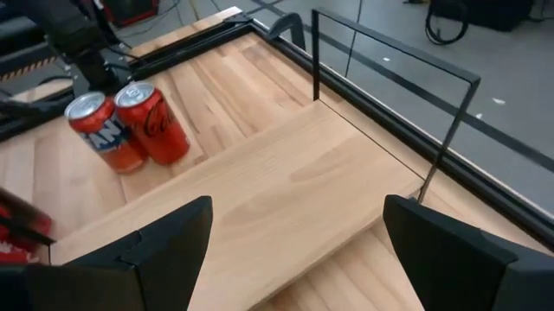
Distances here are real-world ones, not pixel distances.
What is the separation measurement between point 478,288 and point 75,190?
20.96 inches

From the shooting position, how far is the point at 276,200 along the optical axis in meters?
0.327

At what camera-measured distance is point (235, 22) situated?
0.710m

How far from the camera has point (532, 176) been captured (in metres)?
1.202

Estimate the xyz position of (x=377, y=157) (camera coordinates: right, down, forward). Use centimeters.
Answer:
(12.6, 0.0, 34.2)

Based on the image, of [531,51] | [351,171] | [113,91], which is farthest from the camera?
[531,51]

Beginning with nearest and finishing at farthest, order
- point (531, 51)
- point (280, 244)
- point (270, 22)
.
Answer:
point (280, 244)
point (531, 51)
point (270, 22)

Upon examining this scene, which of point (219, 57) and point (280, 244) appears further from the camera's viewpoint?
point (219, 57)

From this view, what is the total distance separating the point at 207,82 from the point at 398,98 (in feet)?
4.523

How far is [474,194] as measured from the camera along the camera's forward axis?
33.5cm

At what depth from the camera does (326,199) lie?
319 millimetres

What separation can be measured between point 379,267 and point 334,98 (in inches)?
11.51

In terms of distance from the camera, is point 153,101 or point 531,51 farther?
point 531,51

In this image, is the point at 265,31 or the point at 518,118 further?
the point at 518,118

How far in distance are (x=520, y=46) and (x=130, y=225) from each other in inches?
93.64

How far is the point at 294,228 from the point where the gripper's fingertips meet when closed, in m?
0.202

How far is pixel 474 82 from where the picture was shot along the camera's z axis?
21.1cm

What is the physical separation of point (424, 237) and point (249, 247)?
0.772 ft

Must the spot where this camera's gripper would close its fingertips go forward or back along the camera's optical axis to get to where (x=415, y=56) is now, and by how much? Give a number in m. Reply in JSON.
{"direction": "forward", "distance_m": 0.131}

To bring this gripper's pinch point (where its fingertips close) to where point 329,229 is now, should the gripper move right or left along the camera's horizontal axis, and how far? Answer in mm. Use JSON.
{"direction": "right", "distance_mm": 47}

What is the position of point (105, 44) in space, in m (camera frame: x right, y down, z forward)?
(-0.347, -0.232, 0.571)

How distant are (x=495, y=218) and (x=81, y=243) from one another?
0.480 meters

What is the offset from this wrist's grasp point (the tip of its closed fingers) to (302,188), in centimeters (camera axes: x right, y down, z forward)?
(2.2, 1.8, 22.3)

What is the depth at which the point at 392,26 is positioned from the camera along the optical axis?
216.4cm

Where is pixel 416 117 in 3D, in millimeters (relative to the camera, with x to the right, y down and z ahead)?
(777, -221, 1529)

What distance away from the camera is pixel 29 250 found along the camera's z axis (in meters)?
0.372

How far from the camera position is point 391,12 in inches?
90.57
